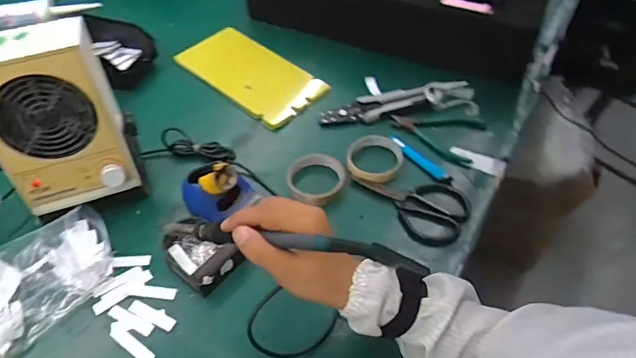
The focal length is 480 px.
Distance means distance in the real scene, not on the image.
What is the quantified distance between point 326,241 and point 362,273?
0.077 m

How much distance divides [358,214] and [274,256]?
0.276 metres

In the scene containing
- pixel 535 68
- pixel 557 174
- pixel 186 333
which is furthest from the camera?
pixel 557 174

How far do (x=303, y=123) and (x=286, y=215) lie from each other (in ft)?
1.232

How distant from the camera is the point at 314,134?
30.83 inches

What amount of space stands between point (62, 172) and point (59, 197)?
0.126 feet

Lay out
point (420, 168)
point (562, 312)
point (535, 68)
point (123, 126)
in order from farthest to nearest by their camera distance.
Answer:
1. point (535, 68)
2. point (420, 168)
3. point (123, 126)
4. point (562, 312)

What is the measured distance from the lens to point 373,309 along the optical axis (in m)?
0.438

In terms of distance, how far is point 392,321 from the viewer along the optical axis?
46.0 cm

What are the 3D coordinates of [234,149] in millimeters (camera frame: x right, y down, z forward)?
(-136, -47, 785)

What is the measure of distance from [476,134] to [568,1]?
411mm

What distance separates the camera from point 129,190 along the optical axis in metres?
0.692

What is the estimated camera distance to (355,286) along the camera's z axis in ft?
1.478

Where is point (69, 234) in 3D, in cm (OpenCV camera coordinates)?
(-31.8, 7.0, 61.8)

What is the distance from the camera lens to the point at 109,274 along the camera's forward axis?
0.622 m

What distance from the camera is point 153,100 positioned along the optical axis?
87.5 cm

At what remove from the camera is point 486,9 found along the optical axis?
85.8 cm

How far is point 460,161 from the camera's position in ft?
2.441

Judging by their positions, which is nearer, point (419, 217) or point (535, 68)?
point (419, 217)

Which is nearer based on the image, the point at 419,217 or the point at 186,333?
the point at 186,333

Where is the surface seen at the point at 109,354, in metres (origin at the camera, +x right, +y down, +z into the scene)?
(-0.245, 0.205, 0.567)

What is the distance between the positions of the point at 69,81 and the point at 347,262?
38.1cm

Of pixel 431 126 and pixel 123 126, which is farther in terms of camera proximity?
pixel 431 126
